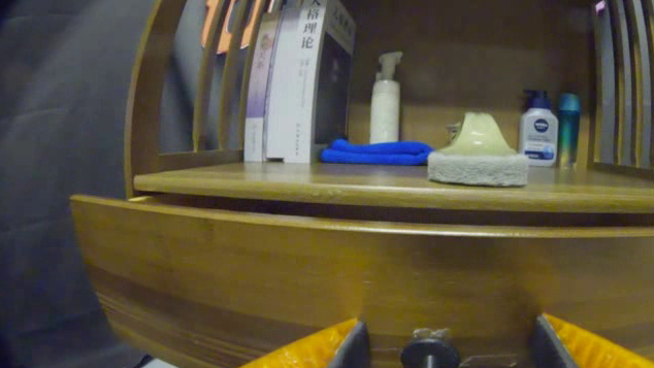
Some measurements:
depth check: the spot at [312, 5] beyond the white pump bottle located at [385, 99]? No
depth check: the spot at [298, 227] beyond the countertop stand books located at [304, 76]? No
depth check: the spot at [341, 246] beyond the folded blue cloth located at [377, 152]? No
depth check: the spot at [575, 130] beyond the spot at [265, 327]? Yes
